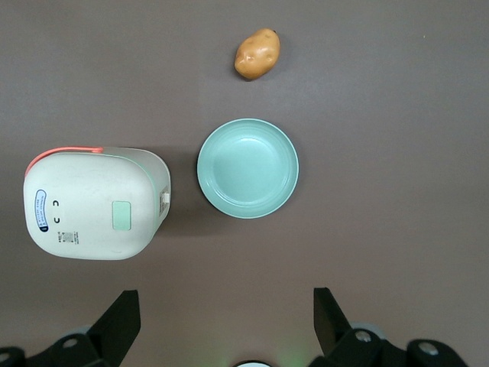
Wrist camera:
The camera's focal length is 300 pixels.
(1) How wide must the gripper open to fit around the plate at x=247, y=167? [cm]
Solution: 20 cm
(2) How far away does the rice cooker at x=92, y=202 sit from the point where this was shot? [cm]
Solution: 42 cm
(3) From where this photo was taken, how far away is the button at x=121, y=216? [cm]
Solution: 43 cm
